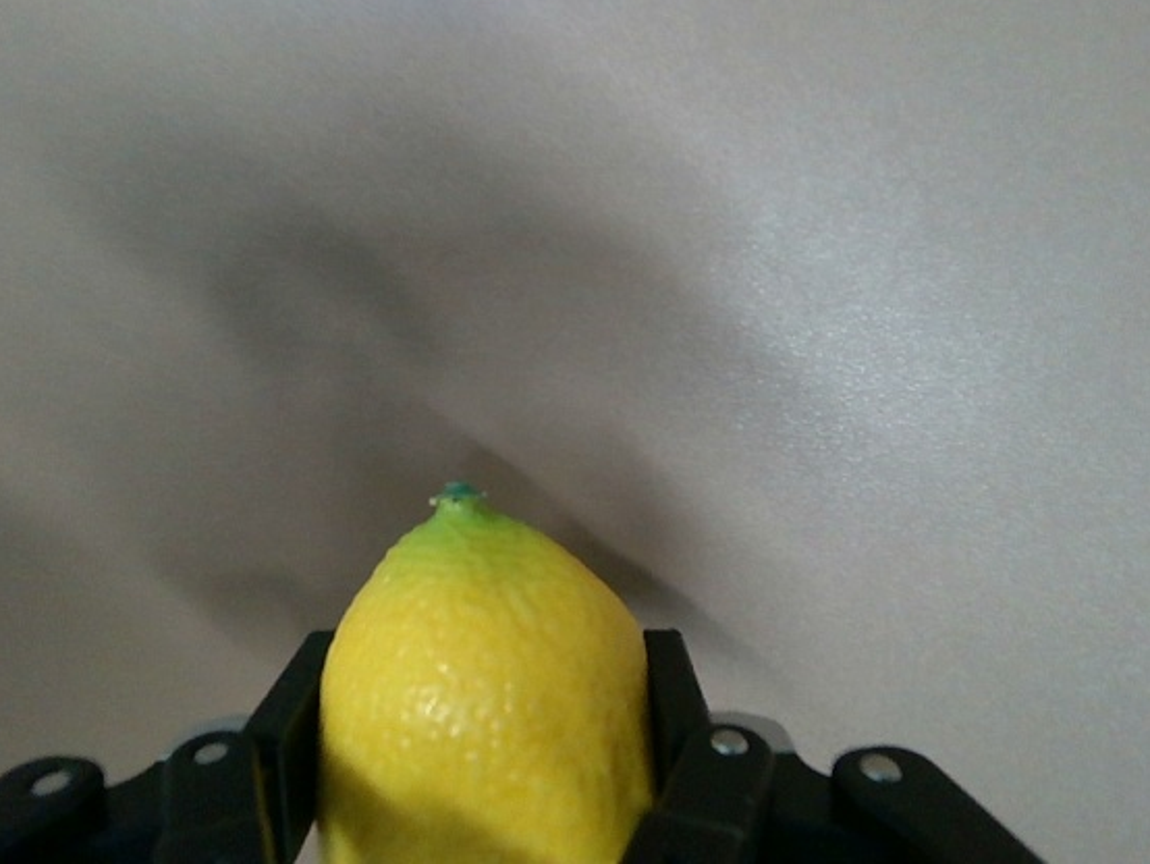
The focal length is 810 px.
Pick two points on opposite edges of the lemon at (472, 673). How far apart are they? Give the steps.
Real size ≈ 5.4 cm
Opposite edges: (322, 673), (644, 673)
Size in the image = 644 − 322 = 322 px
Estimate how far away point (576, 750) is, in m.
0.119
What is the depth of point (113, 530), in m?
0.187
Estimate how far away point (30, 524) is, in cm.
18.9
